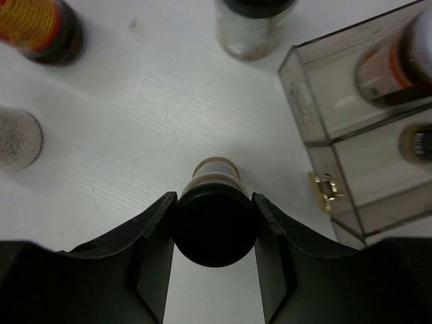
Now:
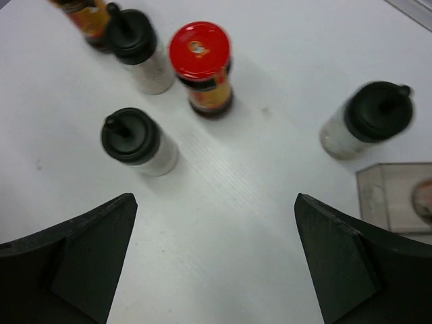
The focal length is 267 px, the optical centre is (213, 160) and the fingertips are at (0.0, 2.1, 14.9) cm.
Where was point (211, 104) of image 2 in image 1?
[33, 40]
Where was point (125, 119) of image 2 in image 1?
out of view
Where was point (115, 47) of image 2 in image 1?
out of view
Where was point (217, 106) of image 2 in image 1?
[46, 43]
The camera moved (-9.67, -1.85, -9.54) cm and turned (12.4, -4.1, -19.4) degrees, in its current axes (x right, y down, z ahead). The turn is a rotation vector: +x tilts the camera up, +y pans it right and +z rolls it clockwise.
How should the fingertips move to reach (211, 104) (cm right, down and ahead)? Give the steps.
Same point in image 1: (33, 40)
Lens distortion: small
Corrected for the turn = (33, 40) rotated by (-12.4, 4.1, 19.4) degrees = (107, 64)
Parallax in x = 107 − 211 = -104 px
Pixels from centre = 107 − 213 = -106 px
Depth = (focal length × move right − pixels from centre × move ahead) / parallax = (267 × (-9.67) − (-106) × (-9.54)) / (-104) = (-2581.89 − 1011.24) / (-104) = -3593.13 / (-104) = 34.5 cm
Right of the camera = (x − centre x) × depth / focal length = (211 − 213) × 34.5 / 267 = -0.3 cm
Down from the camera = (y − centre y) × depth / focal length = (104 − 160) × 34.5 / 267 = -7.2 cm
From the fingertips = (right, down, depth) − fingertips = (-0.3, -7.2, 34.5) − (0.0, 2.1, 14.9) = (-0.3, -9.3, 19.6) cm
Would the fingertips close on that exact spot? no
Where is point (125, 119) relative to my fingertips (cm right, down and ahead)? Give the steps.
Same point in image 1: out of view, so can't triangulate
Depth ≈ 28.5 cm
Right of the camera ≈ -9.5 cm
Down from the camera ≈ -4.5 cm
From the fingertips = (right, down, depth) − fingertips = (-9.5, -4.5, 28.5) − (0.0, 2.1, 14.9) = (-9.5, -6.6, 13.6) cm
Would the fingertips close on that exact spot? no
